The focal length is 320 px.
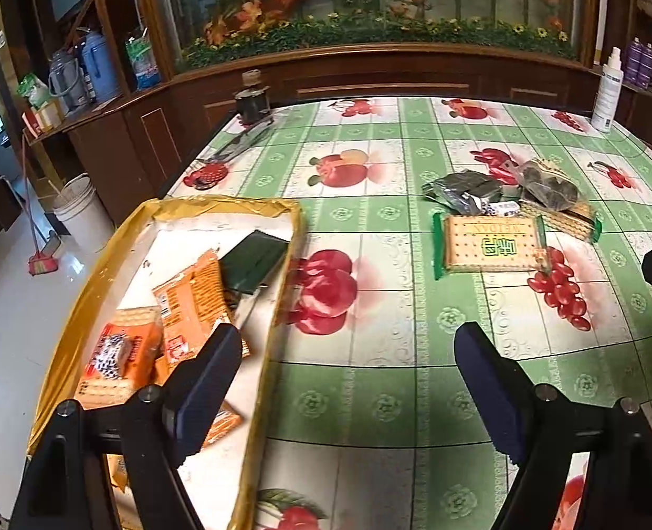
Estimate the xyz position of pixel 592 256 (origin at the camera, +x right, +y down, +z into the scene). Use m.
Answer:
(0.265, -0.002, 0.242)

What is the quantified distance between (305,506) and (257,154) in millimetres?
430

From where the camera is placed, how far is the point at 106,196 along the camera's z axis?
1.39 meters

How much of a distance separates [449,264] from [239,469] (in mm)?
219

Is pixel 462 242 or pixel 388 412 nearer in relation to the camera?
pixel 388 412

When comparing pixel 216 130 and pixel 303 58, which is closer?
pixel 216 130

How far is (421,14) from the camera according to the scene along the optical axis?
897mm

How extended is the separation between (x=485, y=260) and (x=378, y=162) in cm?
20.4

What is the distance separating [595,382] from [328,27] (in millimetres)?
1295

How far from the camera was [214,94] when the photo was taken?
44.84 inches

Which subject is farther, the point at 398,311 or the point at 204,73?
the point at 204,73

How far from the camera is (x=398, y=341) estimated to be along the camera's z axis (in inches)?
8.99

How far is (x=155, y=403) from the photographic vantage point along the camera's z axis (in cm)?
7.3

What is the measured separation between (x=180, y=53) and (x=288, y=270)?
1356mm

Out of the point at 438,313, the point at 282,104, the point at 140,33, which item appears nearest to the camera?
the point at 438,313

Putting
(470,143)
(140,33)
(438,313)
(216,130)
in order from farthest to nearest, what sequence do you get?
(140,33), (216,130), (470,143), (438,313)

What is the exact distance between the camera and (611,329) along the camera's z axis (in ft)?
0.62

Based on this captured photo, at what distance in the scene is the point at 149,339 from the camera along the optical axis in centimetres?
22.2

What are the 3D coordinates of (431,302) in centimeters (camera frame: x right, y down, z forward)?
(8.3, 3.1, 24.4)

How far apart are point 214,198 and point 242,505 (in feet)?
0.88

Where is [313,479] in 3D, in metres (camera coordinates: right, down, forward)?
(-0.010, 0.134, 0.170)

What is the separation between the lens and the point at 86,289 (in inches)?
9.29

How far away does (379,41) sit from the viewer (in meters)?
0.98
